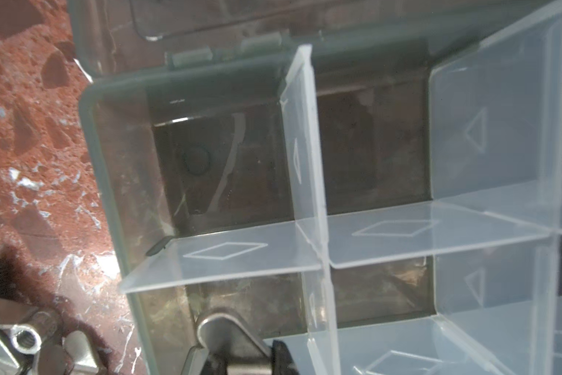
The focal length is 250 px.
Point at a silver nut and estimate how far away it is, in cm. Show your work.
Location: (40, 330)
Edges: (29, 319), (43, 343)
Span in pixels = √((43 - 29)² + (343 - 319)²) = 28 px
Real span ≈ 1.5 cm
Distance from the camera = focal length · real span / span in pixels = 250 · 1.5 / 28 = 13.4 cm
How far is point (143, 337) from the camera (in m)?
0.10
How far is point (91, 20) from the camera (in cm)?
12.2
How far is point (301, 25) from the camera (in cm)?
11.9
